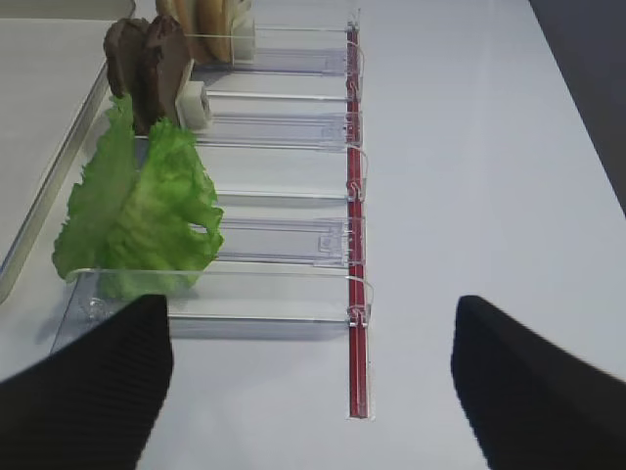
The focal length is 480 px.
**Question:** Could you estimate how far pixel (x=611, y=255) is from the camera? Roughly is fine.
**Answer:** That's 339 mm.

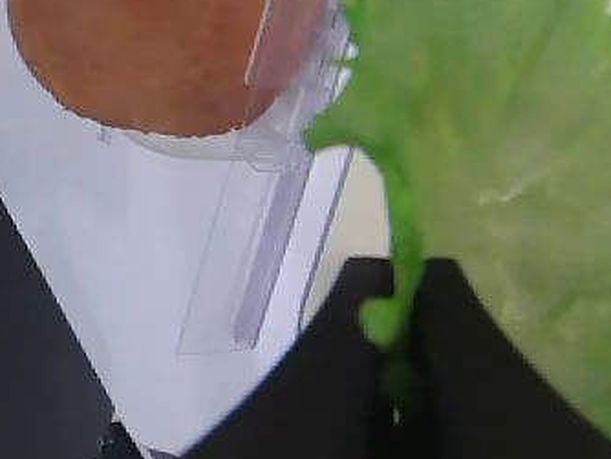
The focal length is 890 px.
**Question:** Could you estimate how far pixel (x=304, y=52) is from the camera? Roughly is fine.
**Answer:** That's 292 mm.

